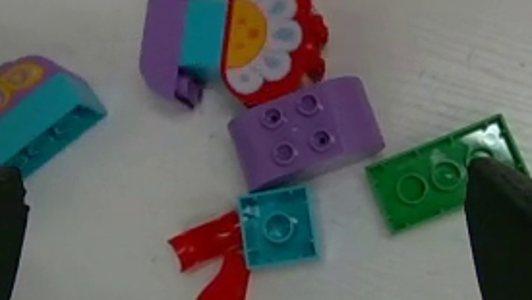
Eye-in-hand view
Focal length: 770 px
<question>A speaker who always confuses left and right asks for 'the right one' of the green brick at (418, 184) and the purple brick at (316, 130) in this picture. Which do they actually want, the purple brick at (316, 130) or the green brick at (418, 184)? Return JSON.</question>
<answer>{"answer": "the purple brick"}</answer>
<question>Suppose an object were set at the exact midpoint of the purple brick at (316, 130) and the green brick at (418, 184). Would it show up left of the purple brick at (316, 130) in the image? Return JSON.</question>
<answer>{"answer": "no"}</answer>
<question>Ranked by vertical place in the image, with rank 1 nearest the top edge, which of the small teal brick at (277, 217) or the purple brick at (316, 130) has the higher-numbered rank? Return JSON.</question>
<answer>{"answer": "the small teal brick"}</answer>
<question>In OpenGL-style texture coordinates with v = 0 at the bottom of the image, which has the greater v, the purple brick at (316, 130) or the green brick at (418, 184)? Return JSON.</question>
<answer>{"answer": "the purple brick"}</answer>
